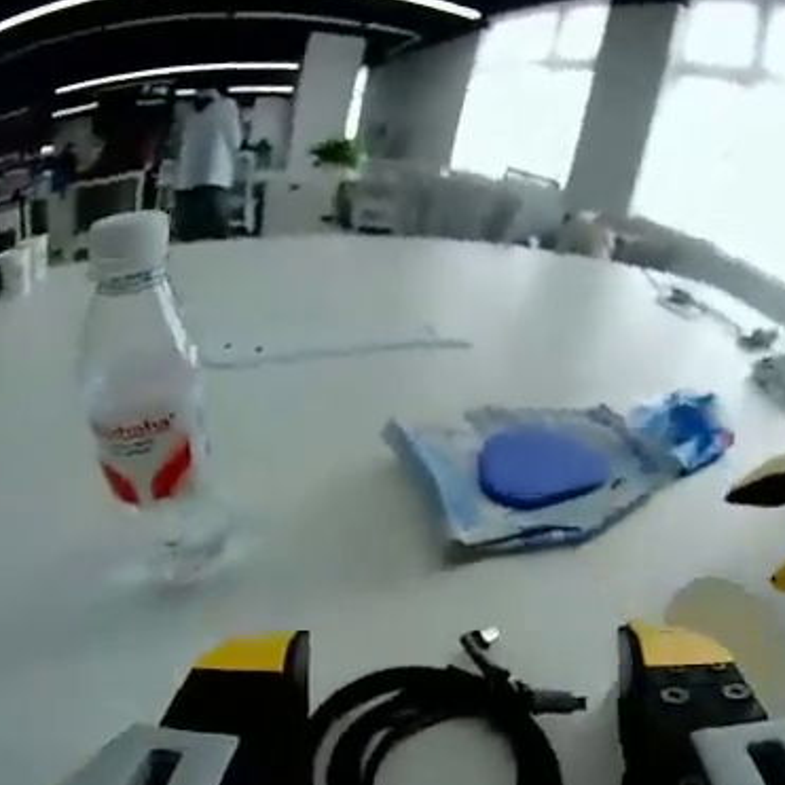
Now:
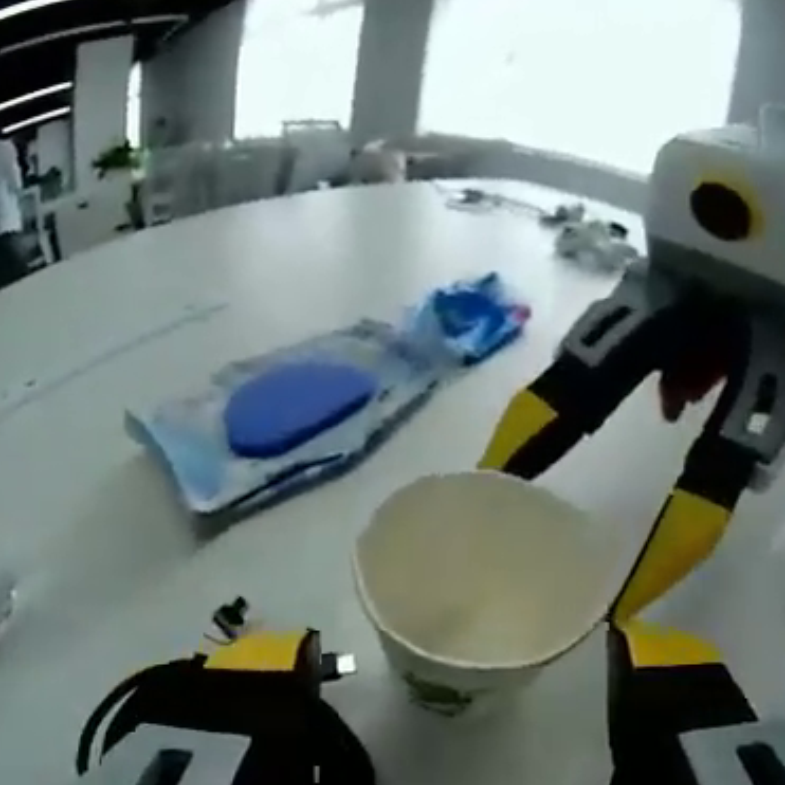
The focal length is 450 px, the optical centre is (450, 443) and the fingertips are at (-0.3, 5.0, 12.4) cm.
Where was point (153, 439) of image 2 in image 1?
[419, 458]
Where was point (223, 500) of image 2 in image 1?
[479, 537]
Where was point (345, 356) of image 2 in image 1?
[588, 438]
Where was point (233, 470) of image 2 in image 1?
[487, 512]
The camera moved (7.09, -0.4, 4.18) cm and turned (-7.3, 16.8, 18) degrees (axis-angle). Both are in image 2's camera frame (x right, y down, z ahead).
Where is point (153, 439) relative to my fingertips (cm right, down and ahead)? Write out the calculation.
In image 1: (419, 458)
Lens distortion: too large to triangulate
Depth by eye ≈ 22.0 cm
Right of the camera ≈ -17.3 cm
Down from the camera ≈ -0.2 cm
From the fingertips = (right, down, depth) - fingertips = (-17.3, -0.2, 22.0) - (-0.3, 5.0, 12.4) = (-17.0, -5.2, 9.6) cm
Between the fingers? no
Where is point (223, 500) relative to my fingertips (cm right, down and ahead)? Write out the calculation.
In image 1: (479, 537)
Lens distortion: too large to triangulate
Depth by eye ≈ 20.9 cm
Right of the camera ≈ -11.7 cm
Down from the camera ≈ 2.9 cm
From the fingertips = (right, down, depth) - fingertips = (-11.7, 2.9, 20.9) - (-0.3, 5.0, 12.4) = (-11.4, -2.1, 8.5) cm
Between the fingers? no
